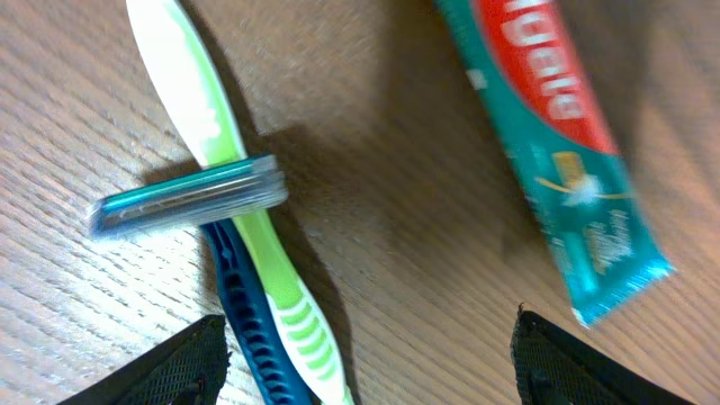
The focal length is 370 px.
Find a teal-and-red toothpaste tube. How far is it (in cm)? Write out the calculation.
Location: (557, 146)
Opposite edges: (511, 163), (604, 122)
Apparent size = √((604 - 511)² + (163 - 122)²) = 102 px
Actual size ≈ 2.5 cm
Depth = focal length · actual size / apparent size = 370 · 2.5 / 102 = 9.1 cm
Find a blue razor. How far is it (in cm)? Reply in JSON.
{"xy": [186, 200], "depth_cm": 8.8}
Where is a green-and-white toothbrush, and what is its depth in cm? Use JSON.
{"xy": [266, 250], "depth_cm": 9.4}
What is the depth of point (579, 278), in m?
0.112
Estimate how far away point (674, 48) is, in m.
0.109
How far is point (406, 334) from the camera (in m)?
0.117
